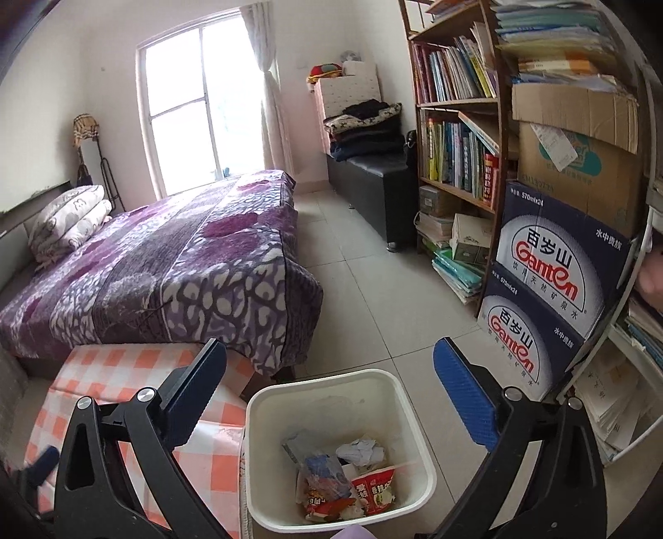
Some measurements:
**Is the camera closer to the spot at pixel (255,222) than to the spot at pixel (539,374)?**
no

**Depth check: is the spot at pixel (180,143) in front of the spot at pixel (505,370) from the camera's point of view?**
no

**The spot at pixel (268,410) nearer to the lens than the spot at pixel (349,333)?**
yes

